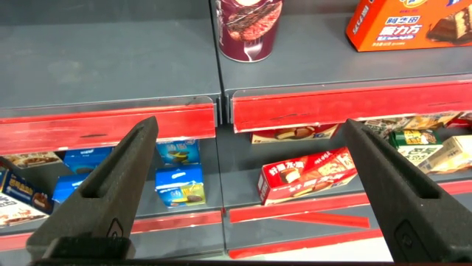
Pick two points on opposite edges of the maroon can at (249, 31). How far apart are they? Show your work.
Physical span ≈ 6.0 cm
Endpoints: (218, 31), (276, 31)
Apparent span = 276 - 218 = 58 px
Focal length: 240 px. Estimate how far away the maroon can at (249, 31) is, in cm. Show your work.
Distance = focal length · physical span / apparent span = 240 · 6.0 / 58 = 24.8 cm
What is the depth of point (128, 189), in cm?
8.8
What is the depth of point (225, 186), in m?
0.585
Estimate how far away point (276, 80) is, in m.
0.256
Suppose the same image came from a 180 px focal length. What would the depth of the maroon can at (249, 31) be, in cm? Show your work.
Distance = focal length · physical span / apparent span = 180 · 6.0 / 58 = 18.6 cm
